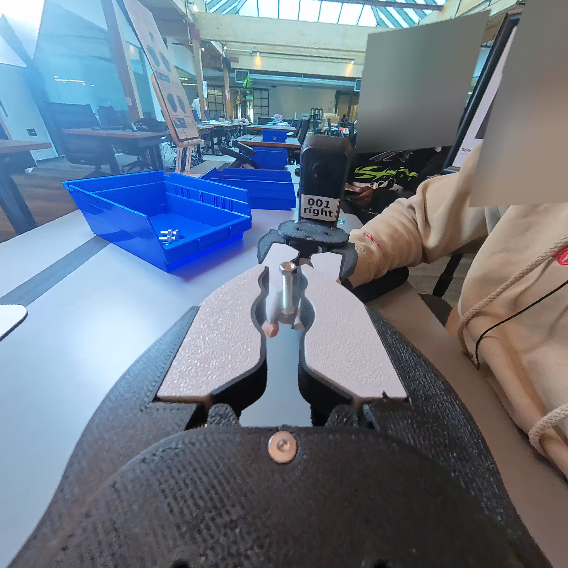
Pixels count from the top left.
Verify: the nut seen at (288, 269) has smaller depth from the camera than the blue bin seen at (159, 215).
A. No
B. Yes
B
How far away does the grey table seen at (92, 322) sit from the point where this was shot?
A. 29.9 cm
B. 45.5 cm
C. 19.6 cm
A
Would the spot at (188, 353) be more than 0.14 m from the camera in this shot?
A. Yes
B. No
B
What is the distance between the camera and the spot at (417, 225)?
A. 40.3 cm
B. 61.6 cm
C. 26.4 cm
A
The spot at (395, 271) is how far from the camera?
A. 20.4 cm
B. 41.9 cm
B
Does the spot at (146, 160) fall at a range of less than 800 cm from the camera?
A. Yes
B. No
A
